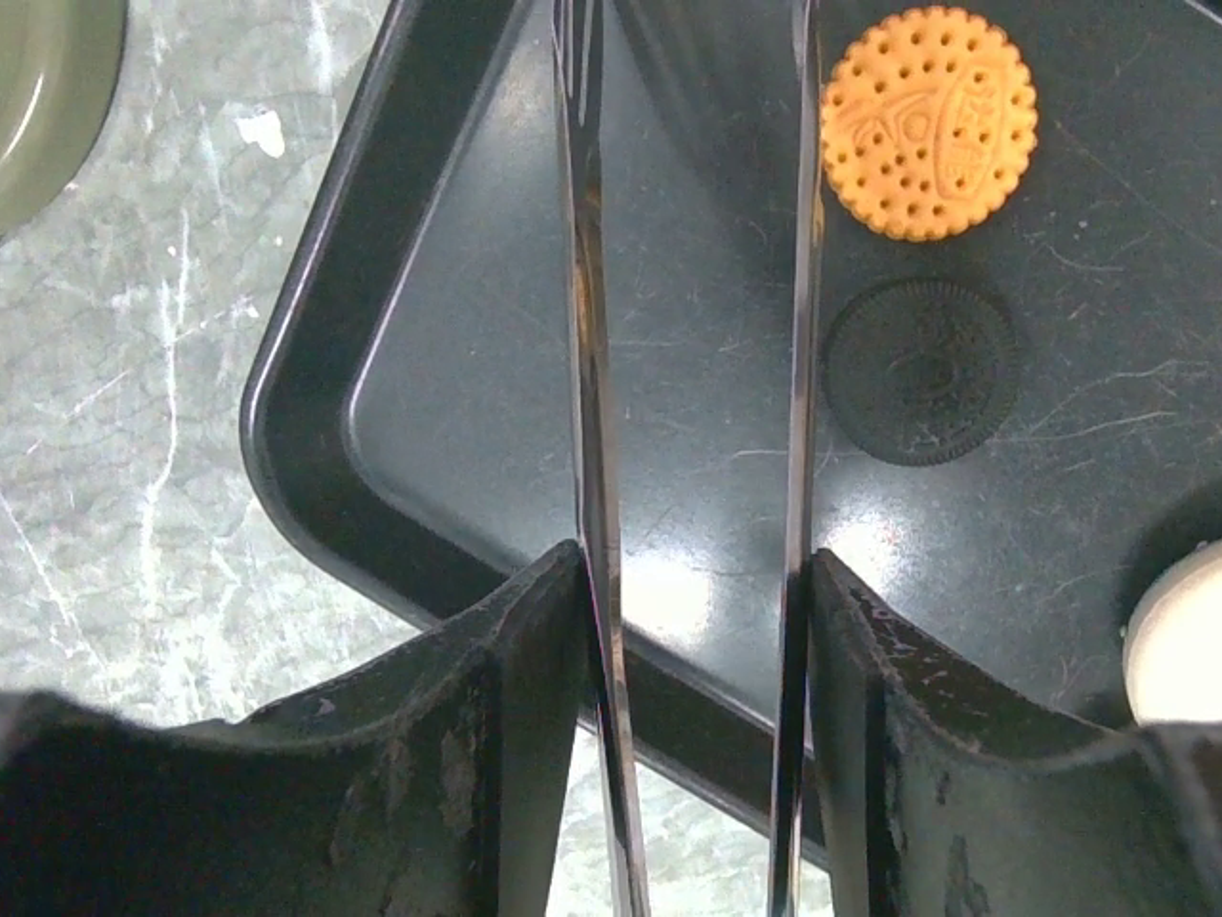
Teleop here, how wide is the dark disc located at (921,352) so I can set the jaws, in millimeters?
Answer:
Approximately 45 millimeters.
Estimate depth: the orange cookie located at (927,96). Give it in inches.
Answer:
Approximately 7.0 inches.
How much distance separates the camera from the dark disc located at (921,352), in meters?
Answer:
Approximately 0.193 meters.
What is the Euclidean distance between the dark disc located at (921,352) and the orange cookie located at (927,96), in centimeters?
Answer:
Approximately 5.6 centimeters.
